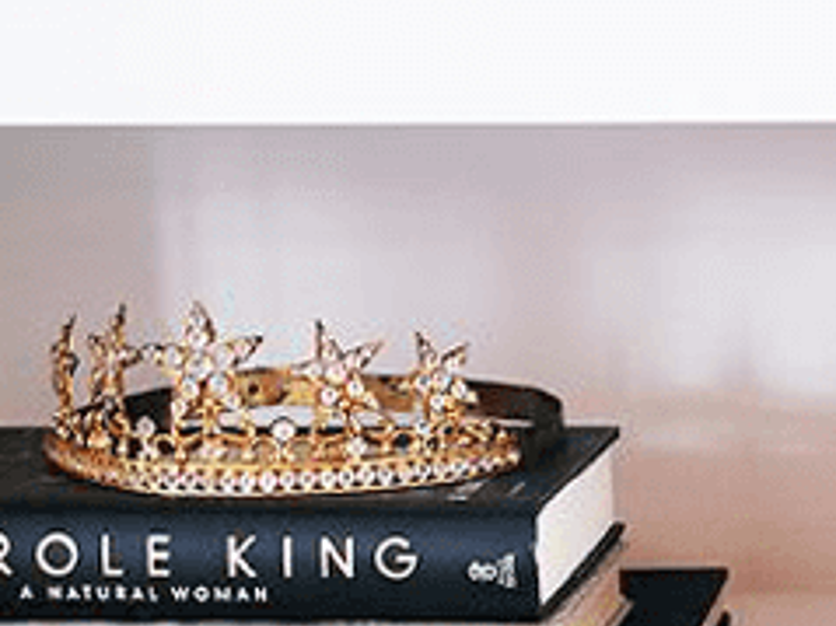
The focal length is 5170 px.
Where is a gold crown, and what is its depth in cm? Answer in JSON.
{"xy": [267, 417], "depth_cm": 189.1}
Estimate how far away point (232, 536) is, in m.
1.846
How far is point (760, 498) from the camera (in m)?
2.147
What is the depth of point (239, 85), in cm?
181.5
